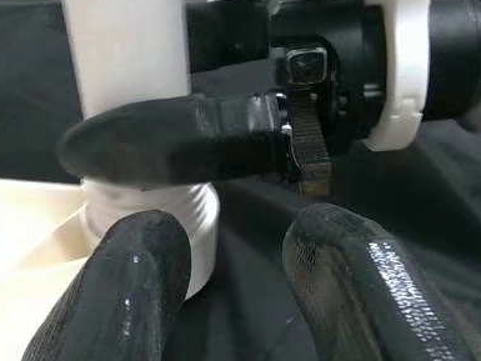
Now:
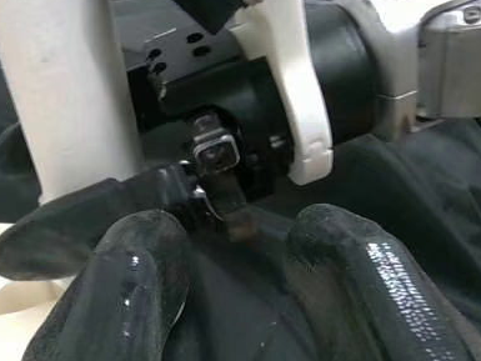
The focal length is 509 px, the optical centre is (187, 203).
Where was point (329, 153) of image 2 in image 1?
moved
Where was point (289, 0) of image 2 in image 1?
moved
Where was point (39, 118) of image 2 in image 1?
moved
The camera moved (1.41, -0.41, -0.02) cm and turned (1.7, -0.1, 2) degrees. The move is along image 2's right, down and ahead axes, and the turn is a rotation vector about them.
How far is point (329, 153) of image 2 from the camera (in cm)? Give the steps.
Same point in image 1: it moved, so can't triangulate
Depth ≈ 15.4 cm
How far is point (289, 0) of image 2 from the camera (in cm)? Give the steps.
Same point in image 1: it moved, so can't triangulate
Depth ≈ 13.4 cm
